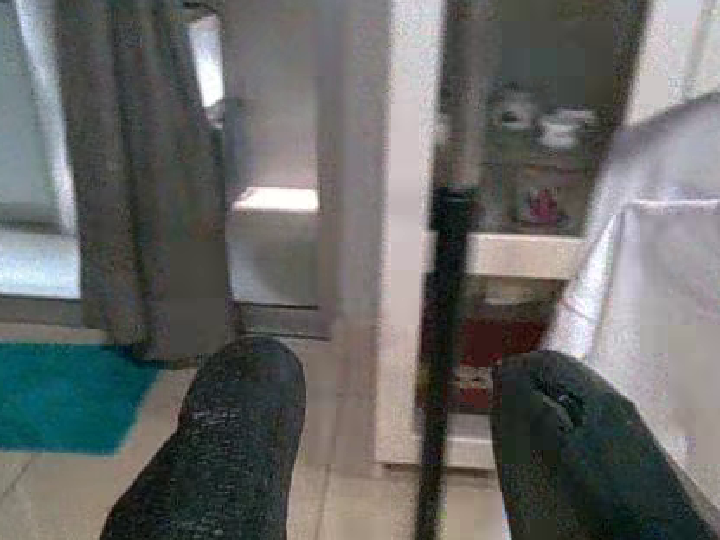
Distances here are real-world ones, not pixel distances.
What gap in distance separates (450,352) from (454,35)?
7.84 inches

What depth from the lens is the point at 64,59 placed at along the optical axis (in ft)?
3.723

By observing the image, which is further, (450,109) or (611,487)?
(450,109)

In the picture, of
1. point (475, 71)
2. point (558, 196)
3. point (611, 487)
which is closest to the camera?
point (611, 487)

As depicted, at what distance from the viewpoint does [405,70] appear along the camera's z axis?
86.5cm

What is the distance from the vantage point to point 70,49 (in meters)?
1.125

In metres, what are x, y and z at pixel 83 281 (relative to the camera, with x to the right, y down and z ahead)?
(-0.510, 0.021, 1.291)

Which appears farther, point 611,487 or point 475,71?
point 475,71

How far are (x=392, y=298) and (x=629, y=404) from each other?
902mm

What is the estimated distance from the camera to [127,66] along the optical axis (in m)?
1.126

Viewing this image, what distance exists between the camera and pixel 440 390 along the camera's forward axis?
0.494m

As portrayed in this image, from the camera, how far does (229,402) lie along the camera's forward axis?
75 millimetres

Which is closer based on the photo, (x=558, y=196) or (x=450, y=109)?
(x=450, y=109)

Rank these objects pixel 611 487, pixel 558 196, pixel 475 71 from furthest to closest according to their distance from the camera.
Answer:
1. pixel 558 196
2. pixel 475 71
3. pixel 611 487

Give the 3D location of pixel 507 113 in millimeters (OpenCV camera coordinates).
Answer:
(188, -199, 924)

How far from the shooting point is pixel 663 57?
84.2 centimetres

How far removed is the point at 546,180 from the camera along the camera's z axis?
0.950m

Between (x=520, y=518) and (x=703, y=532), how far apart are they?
0.85 inches

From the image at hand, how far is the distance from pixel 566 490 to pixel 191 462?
3.7 centimetres

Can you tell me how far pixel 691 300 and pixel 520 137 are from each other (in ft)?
2.044

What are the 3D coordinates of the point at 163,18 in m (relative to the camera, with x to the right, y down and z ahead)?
(-0.300, -0.382, 1.096)

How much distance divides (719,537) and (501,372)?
37 millimetres

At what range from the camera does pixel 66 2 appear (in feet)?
3.614
